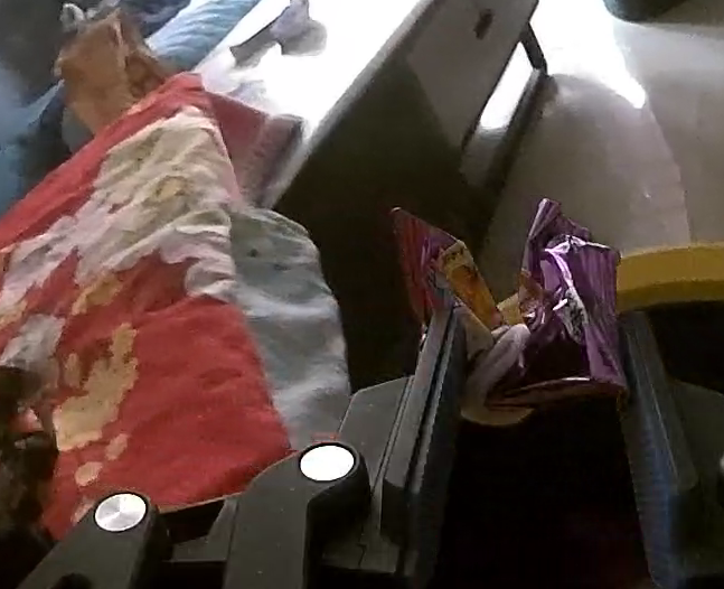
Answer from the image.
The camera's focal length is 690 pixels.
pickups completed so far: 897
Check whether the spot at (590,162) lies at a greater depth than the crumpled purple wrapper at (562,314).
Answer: Yes.
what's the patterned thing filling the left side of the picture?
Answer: a piece of patterned fabric
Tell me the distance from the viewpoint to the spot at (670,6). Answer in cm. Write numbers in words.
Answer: One hundred forty-four centimetres.
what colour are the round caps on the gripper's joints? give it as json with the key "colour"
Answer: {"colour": "silver"}
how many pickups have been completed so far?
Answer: 897 pickups have been completed so far.
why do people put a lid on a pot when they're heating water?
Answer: the lid traps heat and steam, so the water boils faster.
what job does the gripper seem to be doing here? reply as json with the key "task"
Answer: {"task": "picking up or throwing away a crumpled wrapper"}
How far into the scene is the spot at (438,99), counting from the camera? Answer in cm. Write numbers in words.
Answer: One hundred ten centimetres.
